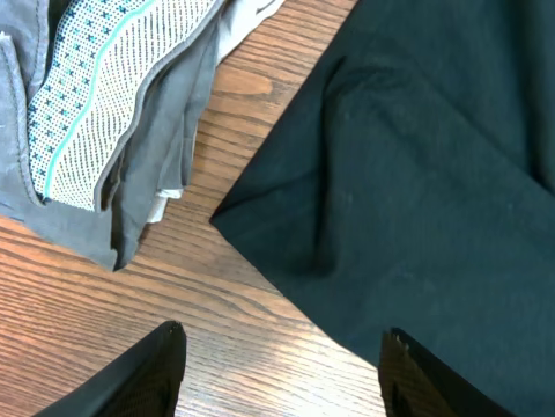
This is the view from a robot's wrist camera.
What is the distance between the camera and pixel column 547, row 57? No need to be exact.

22cm.

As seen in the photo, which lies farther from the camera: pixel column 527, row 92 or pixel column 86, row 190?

Pixel column 527, row 92.

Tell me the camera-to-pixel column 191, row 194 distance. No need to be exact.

23cm.

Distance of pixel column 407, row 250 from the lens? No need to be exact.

23cm.

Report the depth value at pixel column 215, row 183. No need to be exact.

23cm.

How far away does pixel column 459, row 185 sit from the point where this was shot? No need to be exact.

22cm.

